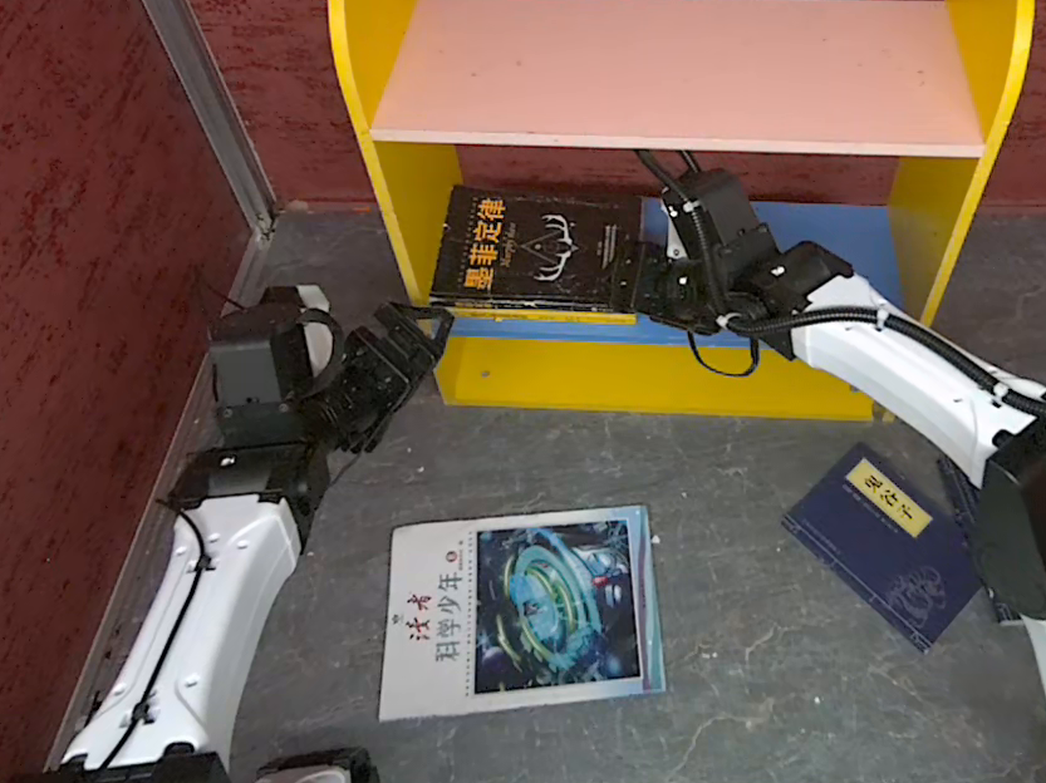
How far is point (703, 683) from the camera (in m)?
0.85
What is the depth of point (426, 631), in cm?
87.1
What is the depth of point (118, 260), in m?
0.95
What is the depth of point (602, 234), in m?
0.97
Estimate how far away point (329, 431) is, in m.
0.69
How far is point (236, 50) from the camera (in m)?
1.10
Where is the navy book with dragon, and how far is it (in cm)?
(921, 597), 89.9 cm
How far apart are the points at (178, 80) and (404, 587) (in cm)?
66.0
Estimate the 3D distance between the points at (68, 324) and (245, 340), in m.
0.38
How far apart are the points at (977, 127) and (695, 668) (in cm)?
55.0
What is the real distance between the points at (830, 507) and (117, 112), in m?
0.86
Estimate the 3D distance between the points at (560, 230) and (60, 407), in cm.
50.7
